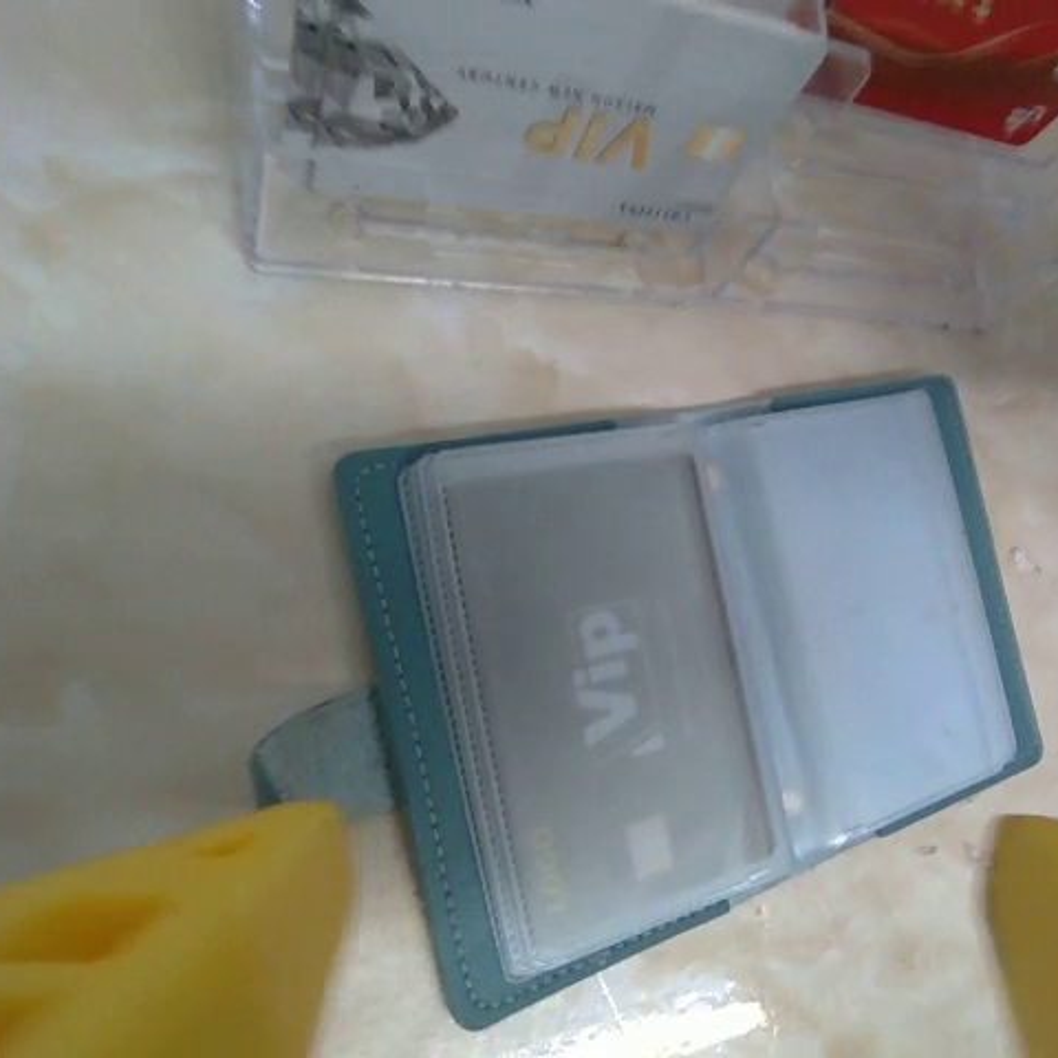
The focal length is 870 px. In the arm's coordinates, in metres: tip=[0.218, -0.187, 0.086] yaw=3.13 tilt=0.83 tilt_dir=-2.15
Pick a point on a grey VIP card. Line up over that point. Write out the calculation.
Grey VIP card: pixel (596, 633)
Where the gripper would land: (468, 803)
Gap right in the image: about 0.023 m
Gap up in the image: about 0.030 m
Image right, in the arm's axes = (cos(yaw), sin(yaw)) = (cos(3.13), sin(3.13)) = (-1.000, 0.012)
Image up, in the arm's axes = (-sin(yaw), cos(yaw)) = (-0.012, -1.000)
Move = gap right * image right + gap up * image up = 0.023 * (-1.000, 0.012) + 0.030 * (-0.012, -1.000) = (-0.023, -0.030) m
Goal = tip + move = (0.218, -0.187) + (-0.023, -0.030) = (0.195, -0.217) m
Length of the move = sqrt((-0.023)^2 + (-0.030)^2) = 0.038 m
Already lined up (within 0.02 m)? 0.038 >= 0.02, so no
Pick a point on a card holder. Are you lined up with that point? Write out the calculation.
Card holder: pixel (693, 651)
Where the gripper would land: (468, 803)
Gap right in the image: about 0.044 m
Gap up in the image: about 0.029 m
Image right, in the arm's axes = (cos(yaw), sin(yaw)) = (cos(3.13), sin(3.13)) = (-1.000, 0.012)
Image up, in the arm's axes = (-sin(yaw), cos(yaw)) = (-0.012, -1.000)
Move = gap right * image right + gap up * image up = 0.044 * (-1.000, 0.012) + 0.029 * (-0.012, -1.000) = (-0.044, -0.028) m
Goal = tip + move = (0.218, -0.187) + (-0.044, -0.028) = (0.174, -0.215) m
Length of the move = sqrt((-0.044)^2 + (-0.028)^2) = 0.052 m
Lined up (within 0.02 m)? 0.052 >= 0.02, so no
